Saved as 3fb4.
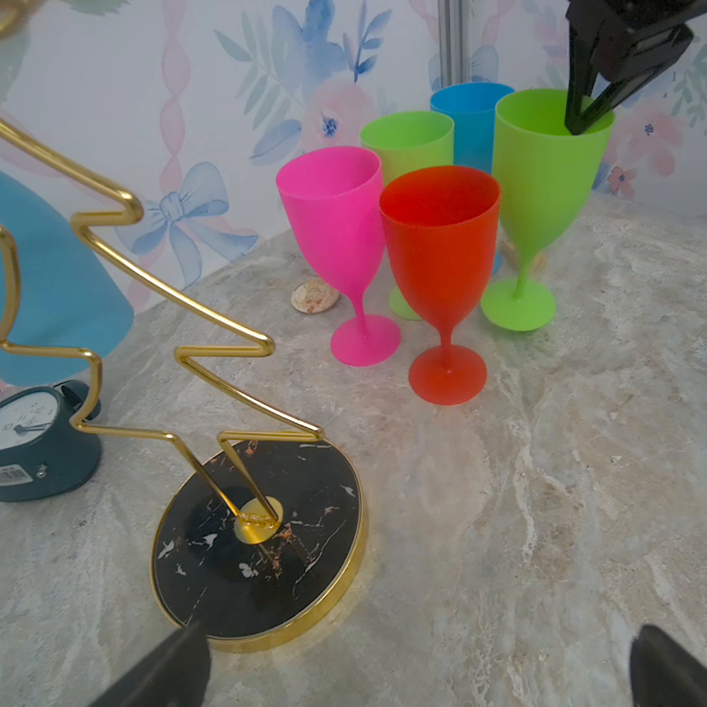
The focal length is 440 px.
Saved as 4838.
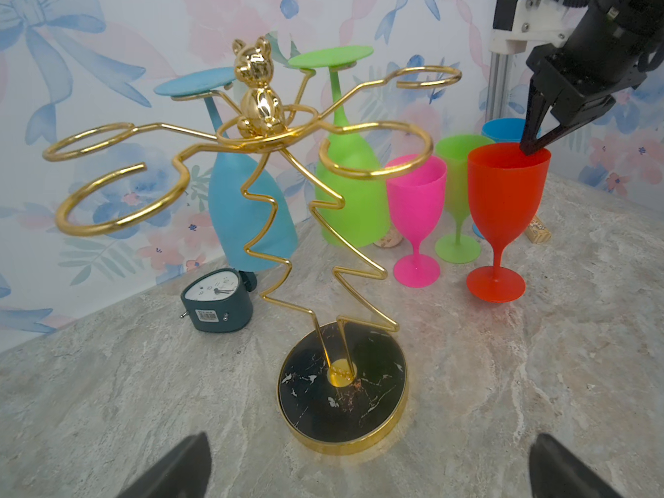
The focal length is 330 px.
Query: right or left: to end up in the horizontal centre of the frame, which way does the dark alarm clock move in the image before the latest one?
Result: right
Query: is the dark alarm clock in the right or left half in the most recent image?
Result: left
